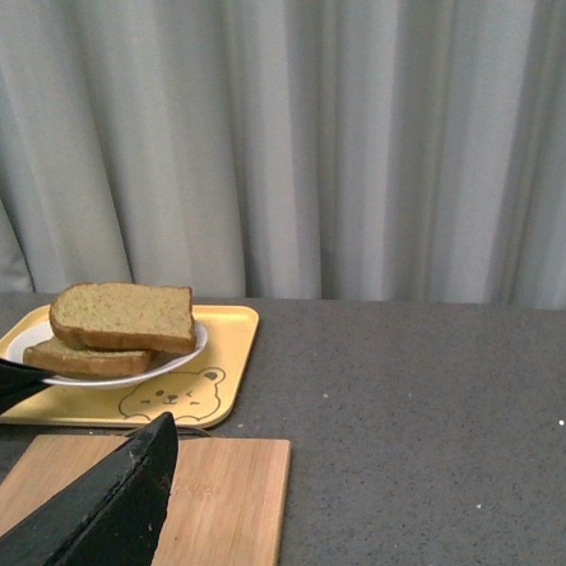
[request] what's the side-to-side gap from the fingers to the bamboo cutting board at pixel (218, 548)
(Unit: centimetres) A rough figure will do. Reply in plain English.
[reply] The lateral move that lines the hand up with the bamboo cutting board at pixel (218, 548) is 9 centimetres to the left.
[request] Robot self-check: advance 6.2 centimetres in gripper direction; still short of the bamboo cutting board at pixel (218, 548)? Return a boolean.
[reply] true
